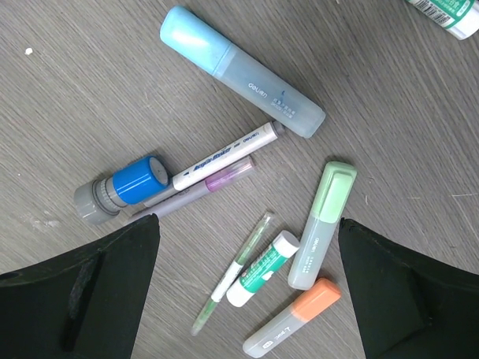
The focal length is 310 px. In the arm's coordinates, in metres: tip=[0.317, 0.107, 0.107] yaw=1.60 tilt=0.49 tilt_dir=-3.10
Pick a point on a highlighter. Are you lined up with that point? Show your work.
Highlighter: pixel (339, 176)
Where the gripper would land: (250, 169)
Error right in the image ≈ 0.064 m
Error up in the image ≈ -0.002 m
Image right, in the arm's axes = (cos(yaw), sin(yaw)) = (cos(1.60), sin(1.60)) = (-0.029, 1.000)
Image up, in the arm's axes = (-sin(yaw), cos(yaw)) = (-1.000, -0.029)
Move = error right × image right + error up × image up = 0.064 × (-0.029, 1.000) + (-0.002) × (-1.000, -0.029) = (0.000, 0.064) m
Target = tip + move = (0.317, 0.107) + (0.000, 0.064) = (0.317, 0.171) m
Distance to move = √(0.000² + 0.064²) = 0.064 m
Lined up (within 0.02 m)? 0.064 ≥ 0.02, so no
